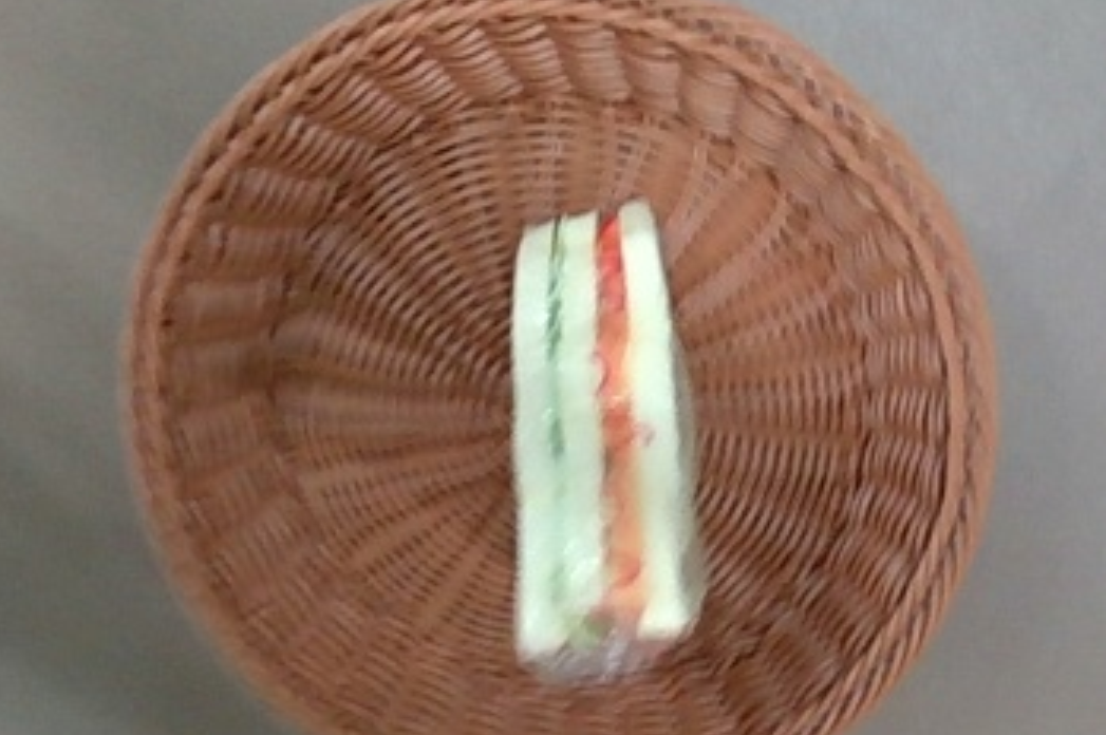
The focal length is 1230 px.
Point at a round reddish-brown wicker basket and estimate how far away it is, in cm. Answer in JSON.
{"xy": [318, 391], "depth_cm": 45.4}
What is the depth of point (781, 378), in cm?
43.9
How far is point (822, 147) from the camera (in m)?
0.385
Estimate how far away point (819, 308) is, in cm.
43.4
